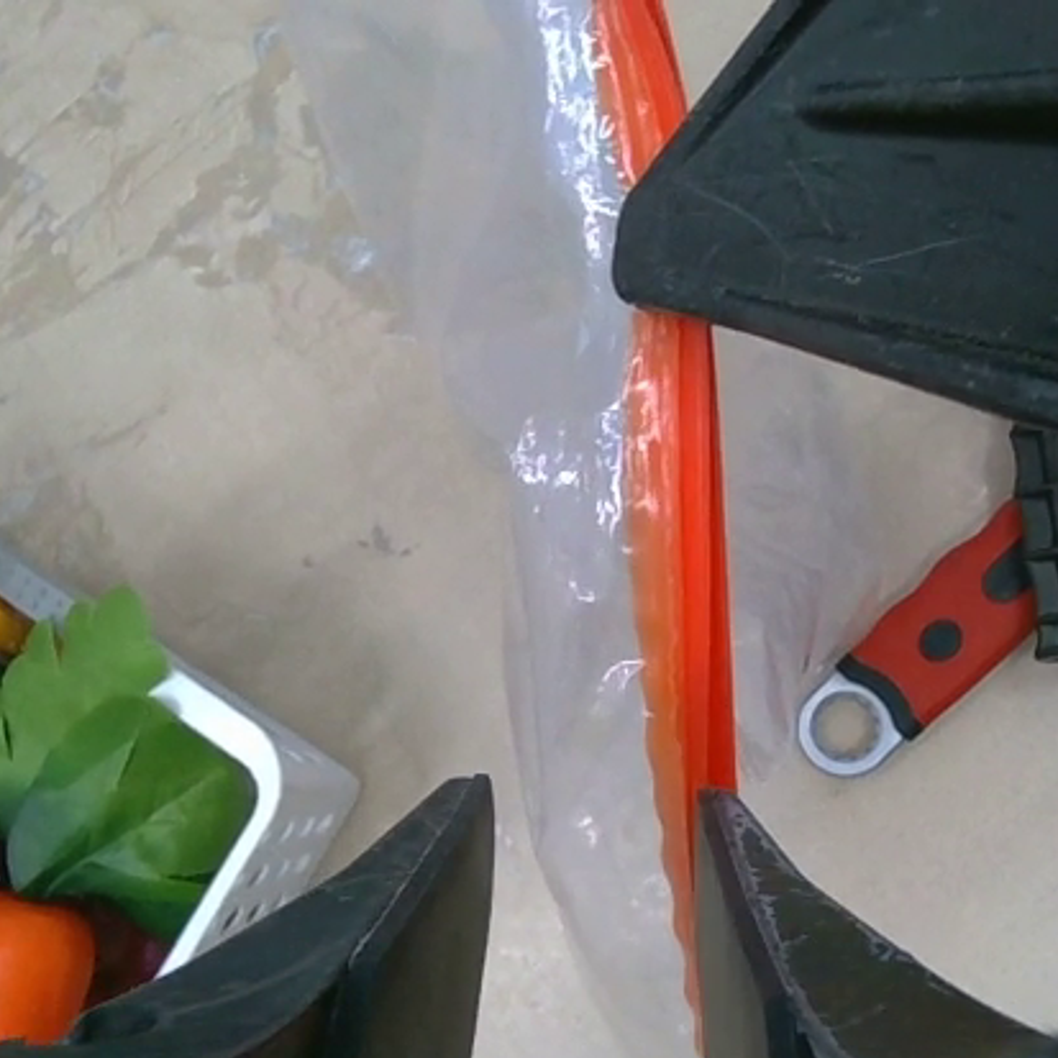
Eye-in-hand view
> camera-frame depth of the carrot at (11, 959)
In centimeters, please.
About 29.9 cm from the camera.
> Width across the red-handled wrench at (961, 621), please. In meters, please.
0.036 m
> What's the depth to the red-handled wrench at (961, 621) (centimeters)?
Depth: 34.6 cm.
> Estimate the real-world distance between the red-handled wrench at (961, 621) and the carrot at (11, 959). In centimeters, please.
~29.1 cm
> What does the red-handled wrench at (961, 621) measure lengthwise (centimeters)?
9.0 cm end to end.
